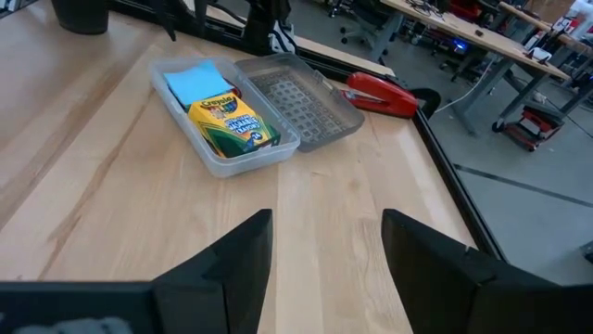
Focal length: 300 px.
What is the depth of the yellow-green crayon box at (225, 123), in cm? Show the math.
Physical size ≈ 9.5 cm
Opposite edges: (199, 101), (256, 150)
Size in the image = √((256 − 199)² + (150 − 101)²) = 75 px
Depth = focal length × physical size / size in the image = 300 × 9.5 / 75 = 38.0 cm
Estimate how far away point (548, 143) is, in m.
3.390
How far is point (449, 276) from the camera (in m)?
0.066
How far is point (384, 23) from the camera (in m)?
3.000
